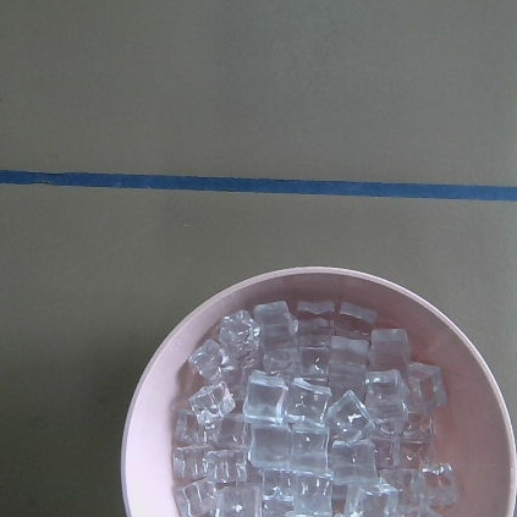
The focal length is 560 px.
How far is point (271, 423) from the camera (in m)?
0.335
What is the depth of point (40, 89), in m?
0.417
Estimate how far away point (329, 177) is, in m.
0.401
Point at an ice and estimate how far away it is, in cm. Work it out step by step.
Location: (264, 405)
Edges: (262, 421), (268, 375)
Apparent size = sqrt((268 - 262)^2 + (421 - 375)^2) = 46 px
Real size: about 2.7 cm
Distance from the camera = focal length * real size / apparent size = 560 * 2.7 / 46 = 32.9 cm
